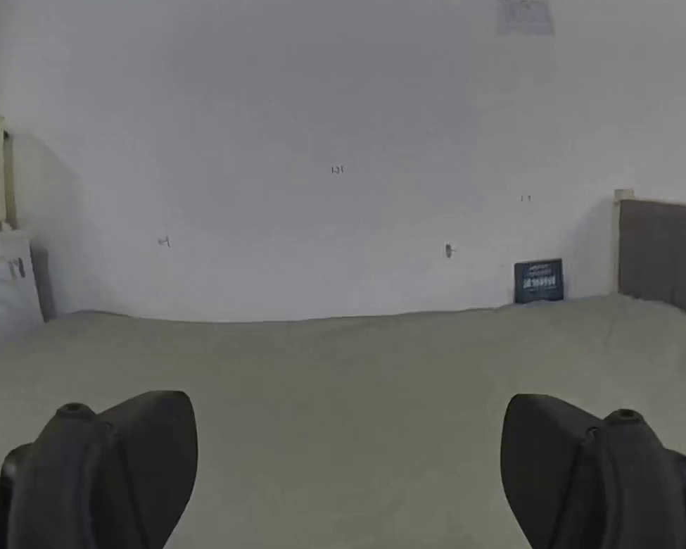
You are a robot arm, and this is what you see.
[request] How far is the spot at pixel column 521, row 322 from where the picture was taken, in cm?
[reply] 103.5
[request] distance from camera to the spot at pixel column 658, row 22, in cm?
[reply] 99.1
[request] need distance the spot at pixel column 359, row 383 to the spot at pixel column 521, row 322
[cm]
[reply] 51.4
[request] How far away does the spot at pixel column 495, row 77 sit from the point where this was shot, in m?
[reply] 1.123
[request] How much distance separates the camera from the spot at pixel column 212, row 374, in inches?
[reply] 34.9
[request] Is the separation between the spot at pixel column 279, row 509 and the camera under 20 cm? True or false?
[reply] False.
